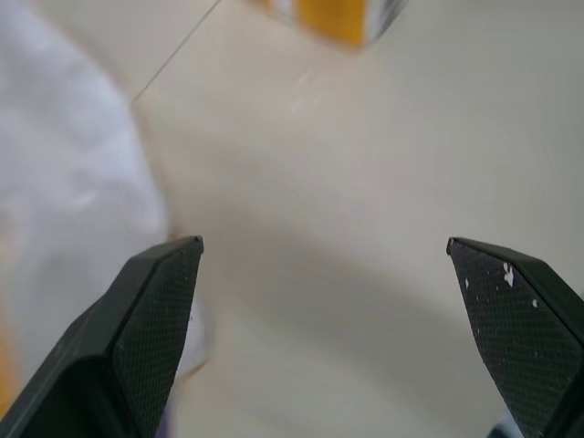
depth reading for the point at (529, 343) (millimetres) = 69
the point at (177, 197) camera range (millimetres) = 304
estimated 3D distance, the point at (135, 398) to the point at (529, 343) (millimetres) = 74
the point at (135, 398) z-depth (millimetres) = 62
